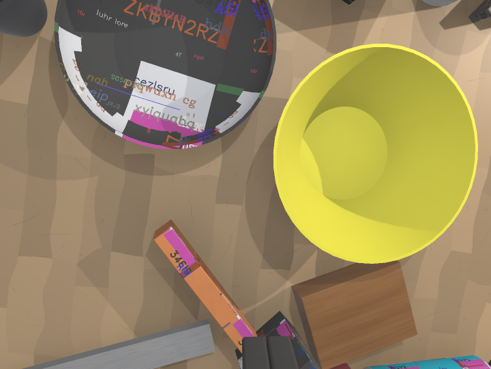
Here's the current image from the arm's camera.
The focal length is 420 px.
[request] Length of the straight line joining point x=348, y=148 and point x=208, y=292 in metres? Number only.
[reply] 0.184
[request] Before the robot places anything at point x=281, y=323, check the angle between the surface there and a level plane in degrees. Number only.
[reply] 90
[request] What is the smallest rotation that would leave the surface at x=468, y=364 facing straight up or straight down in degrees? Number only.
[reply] 82
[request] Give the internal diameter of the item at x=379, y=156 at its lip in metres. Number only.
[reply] 0.166
